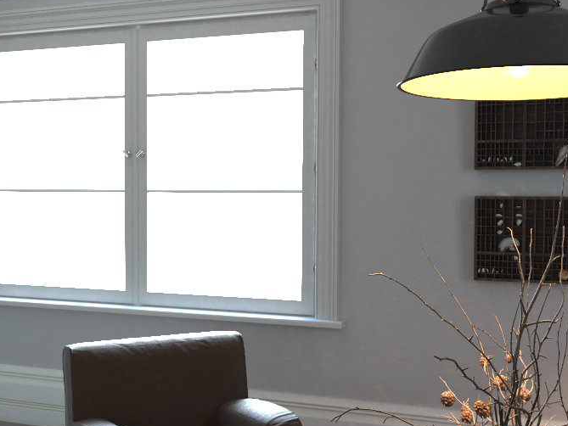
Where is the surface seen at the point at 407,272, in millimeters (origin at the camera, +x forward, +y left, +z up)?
(3850, -634, -308)

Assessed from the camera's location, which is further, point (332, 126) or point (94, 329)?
point (94, 329)

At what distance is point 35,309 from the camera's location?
15.5 ft

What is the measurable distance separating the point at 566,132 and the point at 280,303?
1731mm

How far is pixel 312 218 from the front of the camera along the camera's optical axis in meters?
4.07

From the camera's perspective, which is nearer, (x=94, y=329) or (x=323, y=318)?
(x=323, y=318)

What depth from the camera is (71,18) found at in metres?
4.55

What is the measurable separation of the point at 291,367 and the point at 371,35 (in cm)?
182

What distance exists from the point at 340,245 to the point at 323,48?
1042 mm

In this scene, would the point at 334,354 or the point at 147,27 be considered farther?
the point at 147,27

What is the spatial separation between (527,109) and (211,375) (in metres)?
1.95

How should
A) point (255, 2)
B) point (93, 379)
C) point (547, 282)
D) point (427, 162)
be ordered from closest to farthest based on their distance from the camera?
point (93, 379)
point (547, 282)
point (427, 162)
point (255, 2)

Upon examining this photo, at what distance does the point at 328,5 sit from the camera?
3.96 meters

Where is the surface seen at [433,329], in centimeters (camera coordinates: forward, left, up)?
(381, -76, -60)

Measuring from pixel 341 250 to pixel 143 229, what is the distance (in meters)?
1.24

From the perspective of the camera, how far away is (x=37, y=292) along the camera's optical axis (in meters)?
4.75

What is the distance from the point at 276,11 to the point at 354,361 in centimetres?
192

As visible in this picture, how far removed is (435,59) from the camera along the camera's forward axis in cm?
144

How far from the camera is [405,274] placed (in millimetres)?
3853

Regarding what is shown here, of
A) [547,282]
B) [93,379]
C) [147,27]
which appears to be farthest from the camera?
[147,27]

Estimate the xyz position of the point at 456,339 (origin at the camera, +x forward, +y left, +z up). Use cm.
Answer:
(376, -87, -64)

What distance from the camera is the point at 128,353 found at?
3.23 metres

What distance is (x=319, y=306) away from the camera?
13.2 ft
